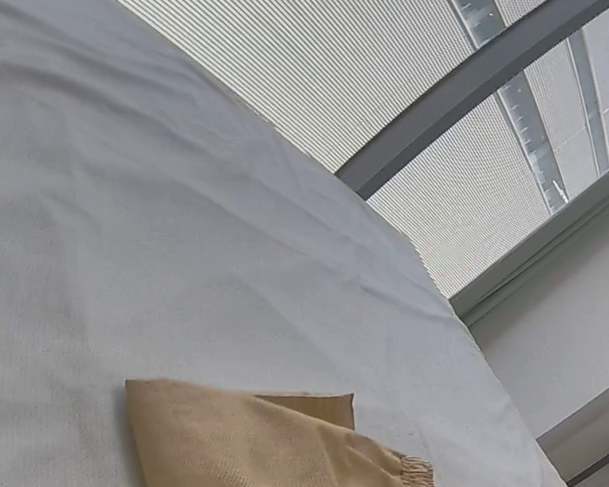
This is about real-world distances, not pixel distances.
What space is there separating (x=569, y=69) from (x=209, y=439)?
1.83 m

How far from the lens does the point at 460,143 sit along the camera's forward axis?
1514mm

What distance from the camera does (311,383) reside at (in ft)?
1.26

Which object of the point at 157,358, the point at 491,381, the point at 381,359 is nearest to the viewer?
the point at 157,358

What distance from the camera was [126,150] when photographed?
0.45m

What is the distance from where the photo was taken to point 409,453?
15.84 inches

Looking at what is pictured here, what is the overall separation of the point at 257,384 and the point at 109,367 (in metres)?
0.13

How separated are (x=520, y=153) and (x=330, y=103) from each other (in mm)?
877

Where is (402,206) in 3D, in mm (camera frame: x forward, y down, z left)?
(1638, -162, -394)

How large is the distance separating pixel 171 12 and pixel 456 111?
0.96 meters

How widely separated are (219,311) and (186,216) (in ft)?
0.43

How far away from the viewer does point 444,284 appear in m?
2.00

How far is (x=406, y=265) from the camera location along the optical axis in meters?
1.25

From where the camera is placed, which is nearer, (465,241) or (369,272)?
(369,272)

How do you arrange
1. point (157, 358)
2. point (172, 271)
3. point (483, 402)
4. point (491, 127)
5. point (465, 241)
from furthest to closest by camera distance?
1. point (465, 241)
2. point (491, 127)
3. point (483, 402)
4. point (172, 271)
5. point (157, 358)

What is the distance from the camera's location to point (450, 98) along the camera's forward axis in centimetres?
138.3

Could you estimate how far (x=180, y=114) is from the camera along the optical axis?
66.9 cm

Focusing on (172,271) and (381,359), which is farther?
(381,359)

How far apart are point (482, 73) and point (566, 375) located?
1472 millimetres

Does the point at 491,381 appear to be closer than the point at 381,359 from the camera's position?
No

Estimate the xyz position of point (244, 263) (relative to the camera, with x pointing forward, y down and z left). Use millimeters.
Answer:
(471, 21, 69)

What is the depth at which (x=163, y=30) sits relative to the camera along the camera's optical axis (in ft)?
3.46

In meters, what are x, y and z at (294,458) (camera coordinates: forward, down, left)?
(0.241, 0.139, 0.012)
